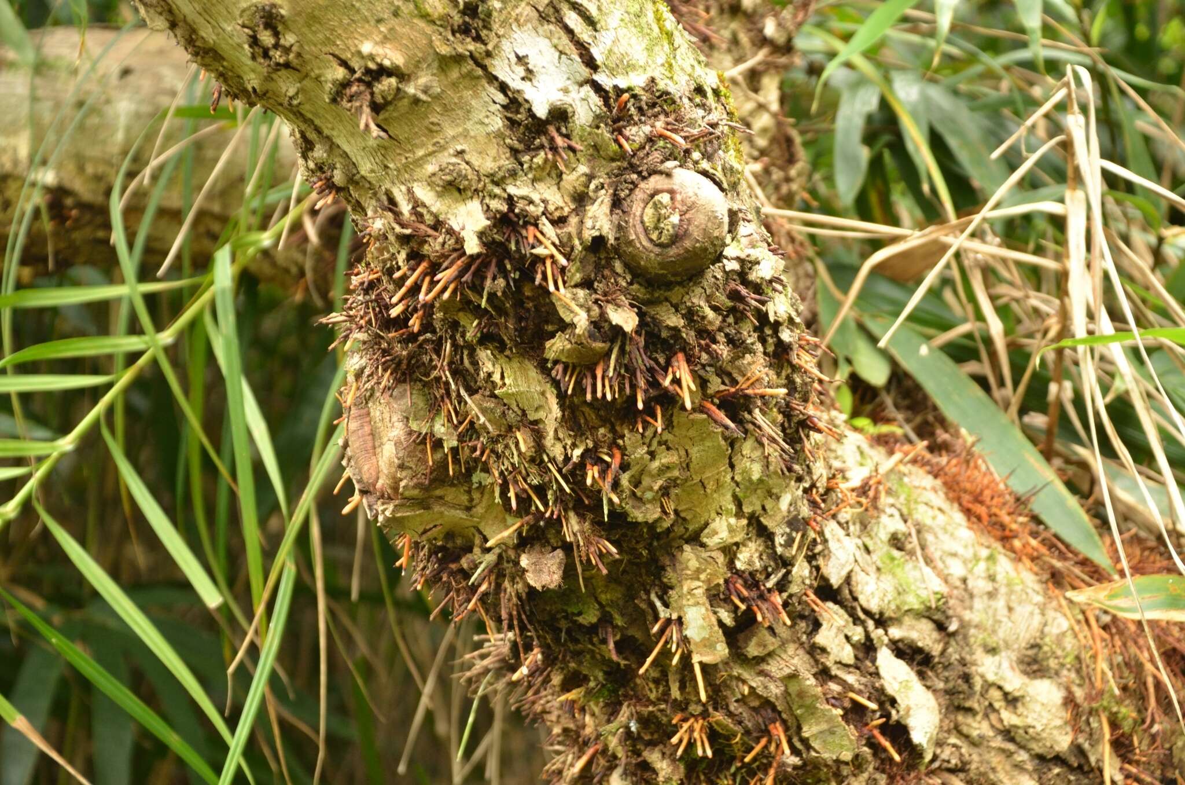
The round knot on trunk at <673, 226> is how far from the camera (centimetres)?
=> 48.5 centimetres.
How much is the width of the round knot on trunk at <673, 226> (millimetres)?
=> 44 millimetres.
